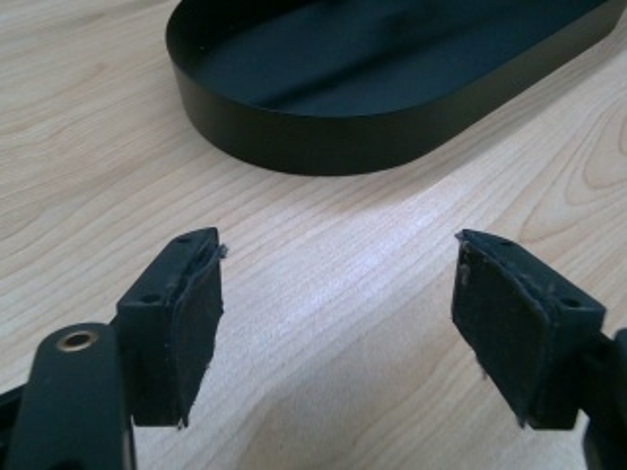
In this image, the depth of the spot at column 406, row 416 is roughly 0.123 metres.
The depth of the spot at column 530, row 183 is 0.179 metres.
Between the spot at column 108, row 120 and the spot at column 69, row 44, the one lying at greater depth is the spot at column 69, row 44.
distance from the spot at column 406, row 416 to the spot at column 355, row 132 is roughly 0.101 metres
